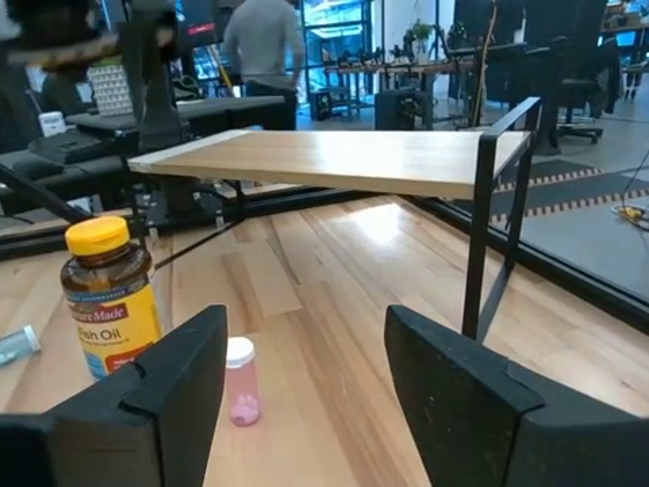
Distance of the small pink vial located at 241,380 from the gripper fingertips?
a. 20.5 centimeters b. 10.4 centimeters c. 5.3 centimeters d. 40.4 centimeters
a. 20.5 centimeters
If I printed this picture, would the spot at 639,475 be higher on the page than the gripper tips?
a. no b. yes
a. no
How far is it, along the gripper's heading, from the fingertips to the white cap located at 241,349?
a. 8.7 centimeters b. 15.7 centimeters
b. 15.7 centimeters
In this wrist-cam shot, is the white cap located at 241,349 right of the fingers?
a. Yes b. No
b. No
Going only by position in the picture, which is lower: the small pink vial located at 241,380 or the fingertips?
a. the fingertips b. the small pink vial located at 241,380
b. the small pink vial located at 241,380
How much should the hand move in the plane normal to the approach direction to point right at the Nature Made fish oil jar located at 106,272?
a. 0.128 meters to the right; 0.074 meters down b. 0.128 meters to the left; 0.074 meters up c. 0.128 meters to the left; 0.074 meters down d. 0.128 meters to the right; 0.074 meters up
c. 0.128 meters to the left; 0.074 meters down
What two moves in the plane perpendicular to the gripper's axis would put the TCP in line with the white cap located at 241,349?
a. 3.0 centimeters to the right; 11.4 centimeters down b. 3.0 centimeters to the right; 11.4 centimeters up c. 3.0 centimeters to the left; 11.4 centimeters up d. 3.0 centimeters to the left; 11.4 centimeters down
d. 3.0 centimeters to the left; 11.4 centimeters down
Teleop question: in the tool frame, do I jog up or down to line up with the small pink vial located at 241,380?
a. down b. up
a. down
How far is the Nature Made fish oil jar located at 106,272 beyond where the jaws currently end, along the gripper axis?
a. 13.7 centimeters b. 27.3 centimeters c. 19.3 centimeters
c. 19.3 centimeters
